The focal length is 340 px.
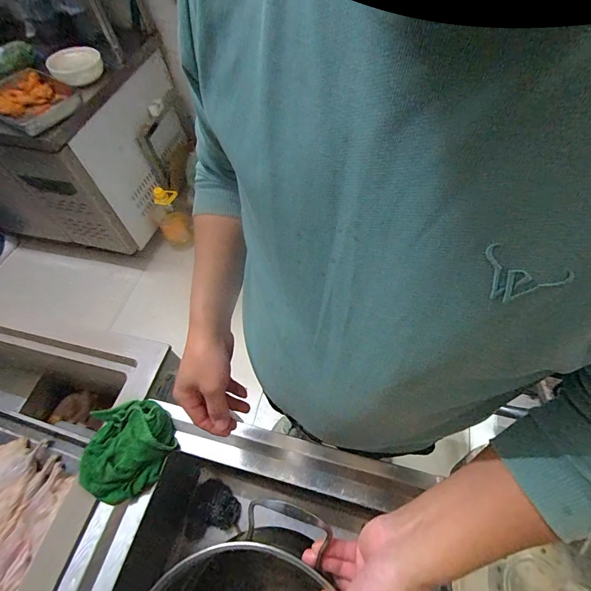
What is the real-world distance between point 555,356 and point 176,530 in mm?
744

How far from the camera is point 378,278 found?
21.5 centimetres

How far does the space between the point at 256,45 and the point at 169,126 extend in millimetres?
1936

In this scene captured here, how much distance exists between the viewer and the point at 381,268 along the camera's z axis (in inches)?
8.27

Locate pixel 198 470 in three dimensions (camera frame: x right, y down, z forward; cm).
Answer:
(-21.0, 37.6, 72.7)

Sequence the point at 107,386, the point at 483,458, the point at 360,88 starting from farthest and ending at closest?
the point at 107,386, the point at 483,458, the point at 360,88

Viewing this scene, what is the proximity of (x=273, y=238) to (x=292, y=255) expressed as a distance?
0.067 ft

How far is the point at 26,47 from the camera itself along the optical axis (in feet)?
5.103

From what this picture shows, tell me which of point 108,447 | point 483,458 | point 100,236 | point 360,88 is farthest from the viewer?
point 100,236

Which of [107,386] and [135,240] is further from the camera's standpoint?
[135,240]

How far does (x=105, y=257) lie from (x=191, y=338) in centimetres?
150.8

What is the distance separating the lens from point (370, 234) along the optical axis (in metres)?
0.204

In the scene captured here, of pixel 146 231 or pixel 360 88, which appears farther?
pixel 146 231

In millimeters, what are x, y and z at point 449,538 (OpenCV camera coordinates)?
(125, 198, 275)

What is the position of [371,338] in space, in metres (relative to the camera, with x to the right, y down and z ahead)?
(0.055, 0.031, 0.246)

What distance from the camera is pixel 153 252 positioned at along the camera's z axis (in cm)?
191.6

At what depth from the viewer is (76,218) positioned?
4.803 ft

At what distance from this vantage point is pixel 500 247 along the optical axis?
0.519ft

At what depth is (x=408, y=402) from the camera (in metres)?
0.275

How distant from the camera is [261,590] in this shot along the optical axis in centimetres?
43.0

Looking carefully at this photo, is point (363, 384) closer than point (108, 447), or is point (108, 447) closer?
point (363, 384)

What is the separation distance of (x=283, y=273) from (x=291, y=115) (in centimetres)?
11.7

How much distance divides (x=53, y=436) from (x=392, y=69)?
120.0 centimetres
